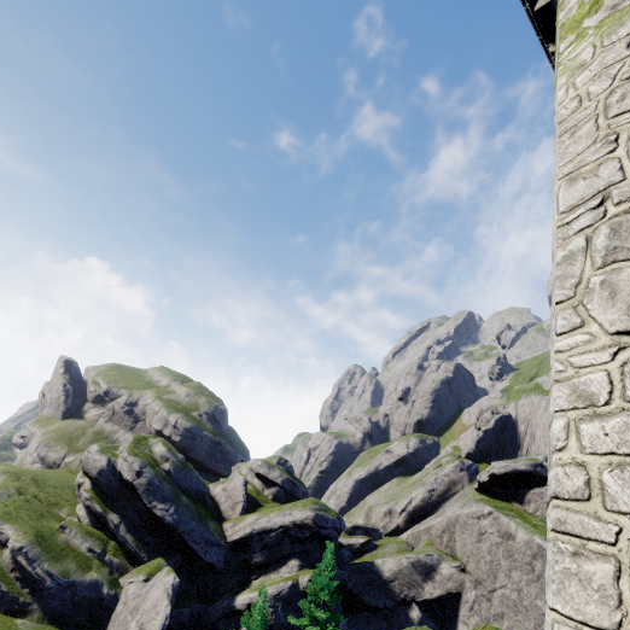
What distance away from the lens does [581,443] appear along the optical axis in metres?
2.63

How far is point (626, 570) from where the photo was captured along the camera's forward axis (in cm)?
214

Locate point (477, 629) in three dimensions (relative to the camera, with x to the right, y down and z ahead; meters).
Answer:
(2.60, 5.13, 6.44)

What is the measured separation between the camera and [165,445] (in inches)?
1649

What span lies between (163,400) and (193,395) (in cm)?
606

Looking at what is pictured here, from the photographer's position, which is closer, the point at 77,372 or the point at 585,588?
the point at 585,588

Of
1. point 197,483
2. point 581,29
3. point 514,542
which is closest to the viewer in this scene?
point 581,29

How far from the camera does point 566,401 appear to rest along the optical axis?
284 cm

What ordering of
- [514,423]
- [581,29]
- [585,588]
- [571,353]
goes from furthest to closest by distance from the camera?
[514,423] > [581,29] > [571,353] > [585,588]

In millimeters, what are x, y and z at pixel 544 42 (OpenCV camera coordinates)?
(3807, -4557, 6812)

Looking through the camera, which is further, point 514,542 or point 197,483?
point 197,483

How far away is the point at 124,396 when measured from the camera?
68090mm

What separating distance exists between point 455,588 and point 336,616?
1536 centimetres

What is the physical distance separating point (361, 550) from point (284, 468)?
43.3 ft

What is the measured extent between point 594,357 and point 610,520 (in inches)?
40.4

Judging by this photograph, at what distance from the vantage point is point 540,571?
108 ft

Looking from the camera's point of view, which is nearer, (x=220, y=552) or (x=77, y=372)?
(x=220, y=552)

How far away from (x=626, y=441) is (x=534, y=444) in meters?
72.4

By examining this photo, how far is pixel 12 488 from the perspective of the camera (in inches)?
1581

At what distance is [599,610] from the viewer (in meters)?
2.17

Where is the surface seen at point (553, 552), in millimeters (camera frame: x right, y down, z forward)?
(1467, 1479, 2500)

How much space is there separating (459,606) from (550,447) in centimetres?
4622

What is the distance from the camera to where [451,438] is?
259 ft
